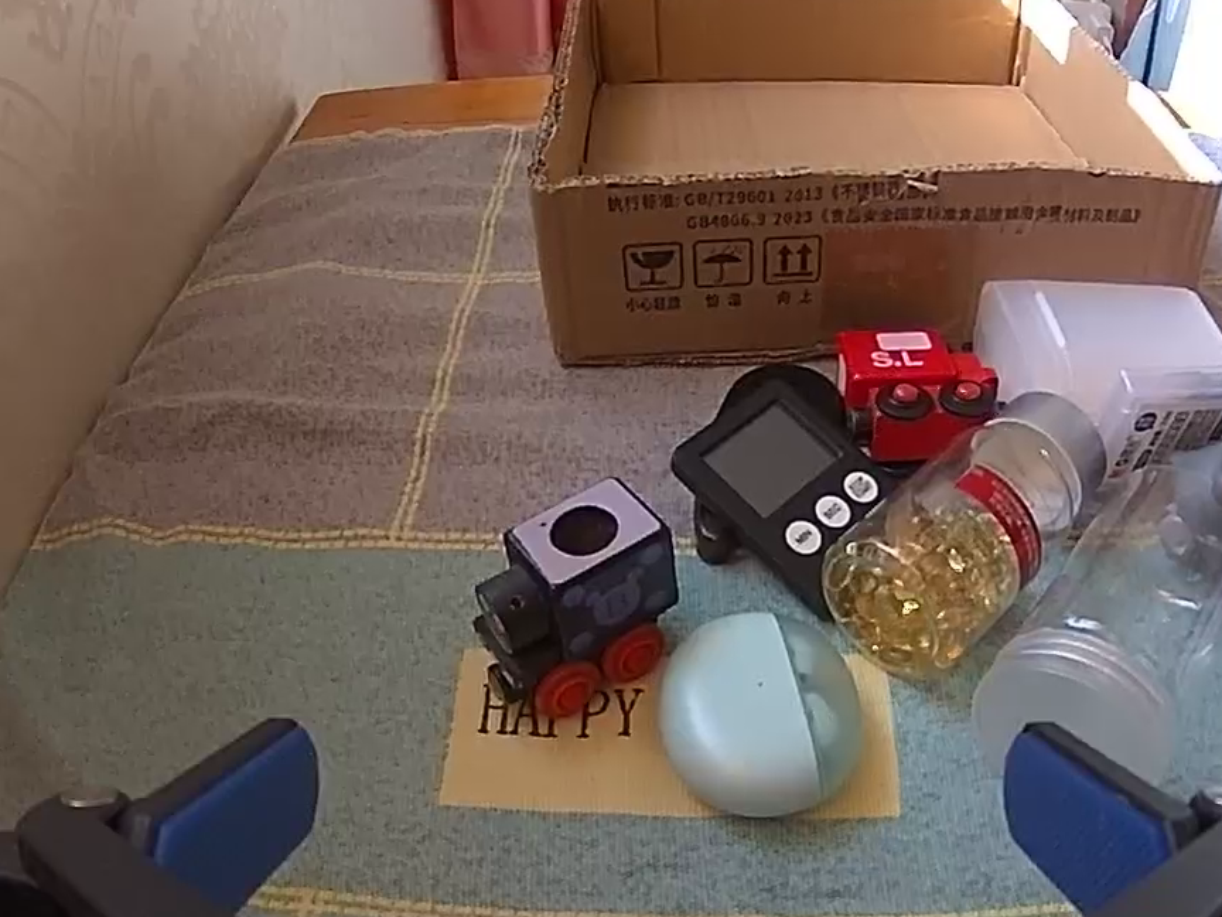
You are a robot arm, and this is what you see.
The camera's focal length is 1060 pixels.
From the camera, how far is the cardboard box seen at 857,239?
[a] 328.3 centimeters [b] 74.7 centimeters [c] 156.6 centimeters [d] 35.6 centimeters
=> d
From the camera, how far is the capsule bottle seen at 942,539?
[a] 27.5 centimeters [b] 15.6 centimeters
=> a
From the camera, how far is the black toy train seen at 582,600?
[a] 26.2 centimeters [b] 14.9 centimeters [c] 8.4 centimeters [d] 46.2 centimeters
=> a
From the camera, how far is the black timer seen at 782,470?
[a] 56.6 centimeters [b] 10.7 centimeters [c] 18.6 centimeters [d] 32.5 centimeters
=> d
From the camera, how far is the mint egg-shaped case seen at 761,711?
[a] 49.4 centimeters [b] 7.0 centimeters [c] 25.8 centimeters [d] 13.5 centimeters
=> c
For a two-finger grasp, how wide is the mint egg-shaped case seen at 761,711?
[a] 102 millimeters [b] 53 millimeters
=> b
